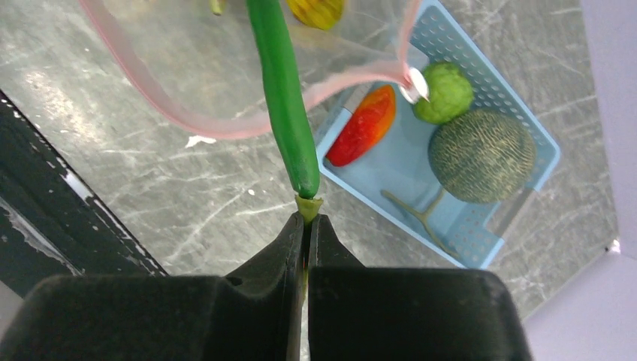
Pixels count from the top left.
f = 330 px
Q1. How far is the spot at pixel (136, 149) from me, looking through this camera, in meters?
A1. 0.342 m

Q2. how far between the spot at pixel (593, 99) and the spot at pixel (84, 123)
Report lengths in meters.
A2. 0.744 m

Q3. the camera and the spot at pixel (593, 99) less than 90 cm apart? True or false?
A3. true

